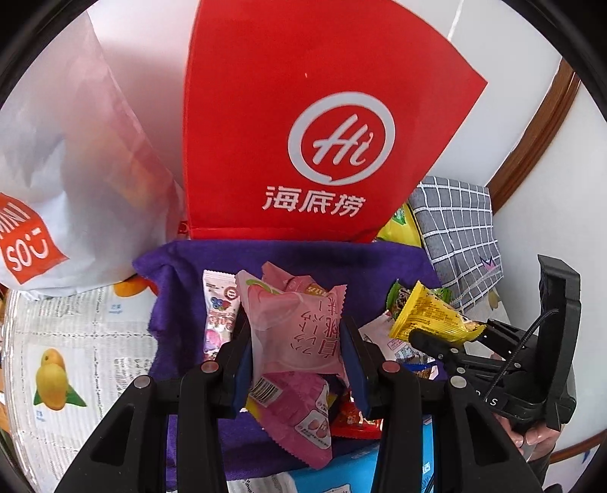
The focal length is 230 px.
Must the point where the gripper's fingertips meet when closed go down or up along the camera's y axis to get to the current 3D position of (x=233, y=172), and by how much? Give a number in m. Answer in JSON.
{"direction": "up", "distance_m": 0.101}

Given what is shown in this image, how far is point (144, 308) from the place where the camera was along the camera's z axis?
0.186 m

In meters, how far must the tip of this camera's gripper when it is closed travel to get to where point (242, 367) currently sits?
0.054

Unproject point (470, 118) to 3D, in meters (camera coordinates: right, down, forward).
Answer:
(0.317, -0.268, 0.279)

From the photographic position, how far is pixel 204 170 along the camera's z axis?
0.147 metres

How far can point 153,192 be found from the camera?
6.56 inches

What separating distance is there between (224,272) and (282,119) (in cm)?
15.2

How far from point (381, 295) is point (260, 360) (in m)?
0.212

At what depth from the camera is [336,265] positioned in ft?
0.903

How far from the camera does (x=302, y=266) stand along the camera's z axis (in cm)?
26.0

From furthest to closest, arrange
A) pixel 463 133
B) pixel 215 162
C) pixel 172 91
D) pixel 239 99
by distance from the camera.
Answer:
1. pixel 463 133
2. pixel 172 91
3. pixel 215 162
4. pixel 239 99

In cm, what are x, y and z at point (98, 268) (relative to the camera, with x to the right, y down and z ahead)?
(-17.0, 0.4, 14.3)

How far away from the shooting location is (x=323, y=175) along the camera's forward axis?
0.178 metres

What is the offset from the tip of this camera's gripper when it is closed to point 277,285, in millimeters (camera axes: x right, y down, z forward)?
(-15, -20, 31)

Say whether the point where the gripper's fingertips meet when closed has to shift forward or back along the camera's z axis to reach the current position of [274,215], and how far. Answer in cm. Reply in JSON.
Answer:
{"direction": "forward", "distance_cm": 8.0}

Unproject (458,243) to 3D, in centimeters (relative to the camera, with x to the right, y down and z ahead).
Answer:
(28.3, -3.5, 34.3)

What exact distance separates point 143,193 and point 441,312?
28.2 cm

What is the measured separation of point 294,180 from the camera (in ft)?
0.581

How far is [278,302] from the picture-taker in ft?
0.364

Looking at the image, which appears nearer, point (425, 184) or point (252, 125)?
point (252, 125)

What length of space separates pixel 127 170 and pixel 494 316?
60.9 cm

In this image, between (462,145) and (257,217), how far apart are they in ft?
1.410

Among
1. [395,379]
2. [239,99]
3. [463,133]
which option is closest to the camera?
[395,379]

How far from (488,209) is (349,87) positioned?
1.729 ft

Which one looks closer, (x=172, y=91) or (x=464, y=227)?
(x=172, y=91)

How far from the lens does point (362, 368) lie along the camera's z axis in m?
0.077

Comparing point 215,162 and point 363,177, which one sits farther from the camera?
point 363,177
